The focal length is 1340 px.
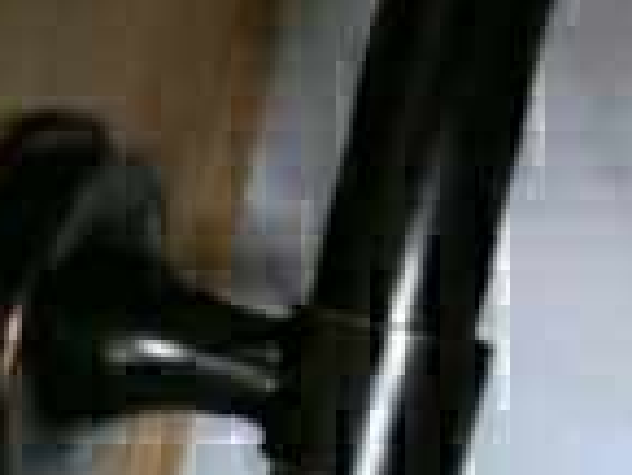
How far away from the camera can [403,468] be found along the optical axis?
5.40 inches

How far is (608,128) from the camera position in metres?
0.229

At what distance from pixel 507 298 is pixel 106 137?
0.099m

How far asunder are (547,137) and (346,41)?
0.040 meters

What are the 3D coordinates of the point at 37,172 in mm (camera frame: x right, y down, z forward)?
(-29, -7, 141)

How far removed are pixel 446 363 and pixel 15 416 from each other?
0.044 m

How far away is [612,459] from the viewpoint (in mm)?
227

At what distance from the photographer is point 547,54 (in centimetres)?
23.2

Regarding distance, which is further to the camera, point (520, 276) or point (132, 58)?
point (520, 276)

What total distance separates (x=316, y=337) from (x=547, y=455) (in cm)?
10.2

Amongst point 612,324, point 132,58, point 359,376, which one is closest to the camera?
point 359,376

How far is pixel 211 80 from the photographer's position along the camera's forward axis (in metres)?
0.207

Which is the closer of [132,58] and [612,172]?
[132,58]

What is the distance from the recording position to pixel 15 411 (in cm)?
13.7

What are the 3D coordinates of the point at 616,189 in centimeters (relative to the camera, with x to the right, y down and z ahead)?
(5.2, -0.8, 22.8)

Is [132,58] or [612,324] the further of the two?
[612,324]

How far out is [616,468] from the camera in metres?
0.227

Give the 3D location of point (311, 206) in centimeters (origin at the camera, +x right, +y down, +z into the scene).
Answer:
(-0.1, -0.5, 23.9)

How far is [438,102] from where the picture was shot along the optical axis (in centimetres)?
13.8

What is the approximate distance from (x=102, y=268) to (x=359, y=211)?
28 mm

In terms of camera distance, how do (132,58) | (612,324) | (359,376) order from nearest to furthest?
(359,376), (132,58), (612,324)

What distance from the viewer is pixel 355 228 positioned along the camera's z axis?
14.0cm

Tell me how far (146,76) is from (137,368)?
0.160ft
